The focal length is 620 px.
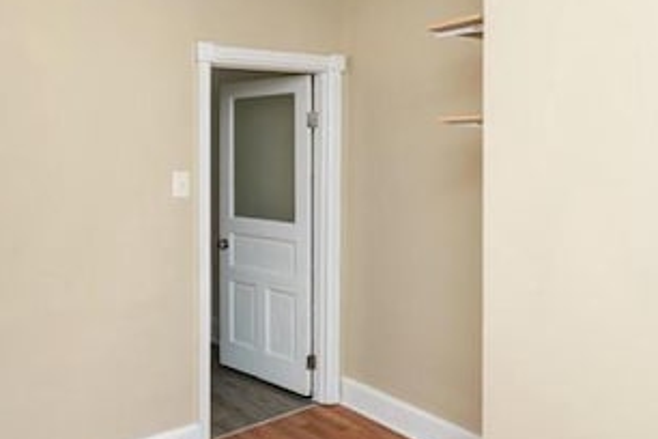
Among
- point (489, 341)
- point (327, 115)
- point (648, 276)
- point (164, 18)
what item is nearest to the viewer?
point (648, 276)

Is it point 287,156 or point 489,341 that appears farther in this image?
point 287,156

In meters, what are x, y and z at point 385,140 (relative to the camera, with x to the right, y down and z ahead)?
(0.29, -0.42, 3.33)

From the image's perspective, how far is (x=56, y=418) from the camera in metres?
2.56

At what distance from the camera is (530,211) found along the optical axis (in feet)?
6.81

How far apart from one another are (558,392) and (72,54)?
2156mm

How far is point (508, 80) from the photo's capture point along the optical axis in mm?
2086

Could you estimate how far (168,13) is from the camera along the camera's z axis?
2.72 m

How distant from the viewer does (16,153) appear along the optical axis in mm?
2342

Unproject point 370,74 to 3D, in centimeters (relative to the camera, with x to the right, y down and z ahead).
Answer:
(22, -79, 337)

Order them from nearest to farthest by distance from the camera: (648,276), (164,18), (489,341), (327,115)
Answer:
(648,276)
(489,341)
(164,18)
(327,115)

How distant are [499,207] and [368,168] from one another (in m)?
1.36

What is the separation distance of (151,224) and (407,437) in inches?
65.8

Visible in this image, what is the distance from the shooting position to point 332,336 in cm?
362

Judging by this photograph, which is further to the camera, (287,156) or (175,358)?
(287,156)

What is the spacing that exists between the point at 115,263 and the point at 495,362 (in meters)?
1.57

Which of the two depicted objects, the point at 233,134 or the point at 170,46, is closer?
the point at 170,46

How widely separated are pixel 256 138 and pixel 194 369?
1.47 meters

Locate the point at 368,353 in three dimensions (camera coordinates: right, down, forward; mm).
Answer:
(195, 716, 3544)

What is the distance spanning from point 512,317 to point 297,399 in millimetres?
1898

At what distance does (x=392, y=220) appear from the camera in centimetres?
335

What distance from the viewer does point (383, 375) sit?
3470 mm

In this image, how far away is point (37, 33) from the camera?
234 centimetres
